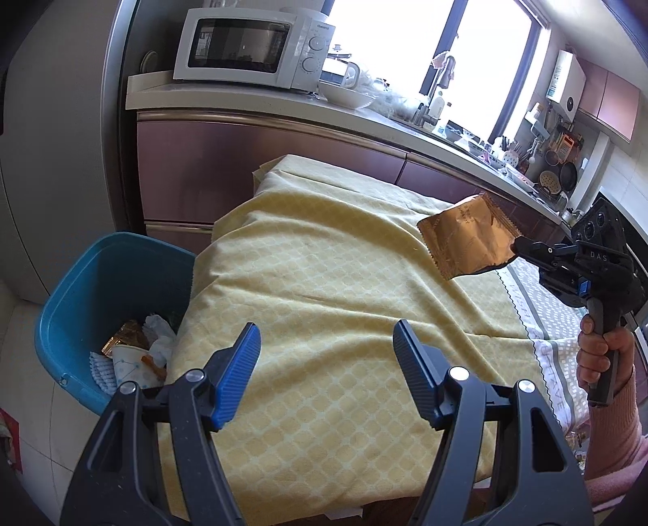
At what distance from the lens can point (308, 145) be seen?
56.0 cm

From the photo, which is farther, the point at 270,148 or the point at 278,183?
the point at 270,148

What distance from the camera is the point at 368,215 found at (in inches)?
11.25

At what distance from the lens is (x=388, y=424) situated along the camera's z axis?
0.133 meters

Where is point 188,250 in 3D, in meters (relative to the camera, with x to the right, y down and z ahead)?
(-0.426, -0.035, 0.688)

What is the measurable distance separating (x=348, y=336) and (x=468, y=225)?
149 millimetres

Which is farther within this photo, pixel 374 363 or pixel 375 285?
pixel 375 285

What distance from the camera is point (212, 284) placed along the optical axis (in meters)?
0.173

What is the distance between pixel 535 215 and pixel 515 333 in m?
1.215

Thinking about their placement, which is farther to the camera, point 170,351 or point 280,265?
point 170,351

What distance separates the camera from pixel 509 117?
1.217m

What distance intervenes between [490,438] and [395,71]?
1.446 m

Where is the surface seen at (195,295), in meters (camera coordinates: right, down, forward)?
(-0.112, 0.029, 0.189)

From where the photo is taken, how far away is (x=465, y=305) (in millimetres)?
241

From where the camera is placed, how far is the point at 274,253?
21.6 centimetres

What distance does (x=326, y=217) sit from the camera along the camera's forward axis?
278 millimetres

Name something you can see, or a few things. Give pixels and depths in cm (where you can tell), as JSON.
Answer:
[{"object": "pink sleeve", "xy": [616, 429]}, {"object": "yellow tablecloth", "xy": [324, 283], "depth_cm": 20.9}, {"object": "white microwave", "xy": [251, 47]}, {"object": "paper cup", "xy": [130, 366], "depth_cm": 22.3}, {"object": "blue bin", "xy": [73, 308]}]

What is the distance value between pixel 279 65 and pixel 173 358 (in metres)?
0.741
